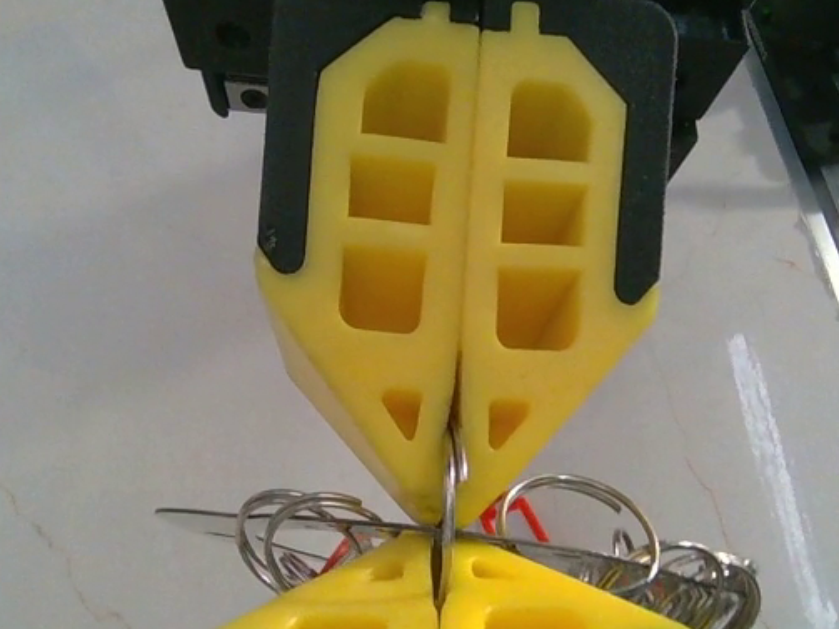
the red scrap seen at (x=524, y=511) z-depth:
28.8 centimetres
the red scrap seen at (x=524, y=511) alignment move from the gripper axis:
right 3.9 centimetres; down 12.6 centimetres
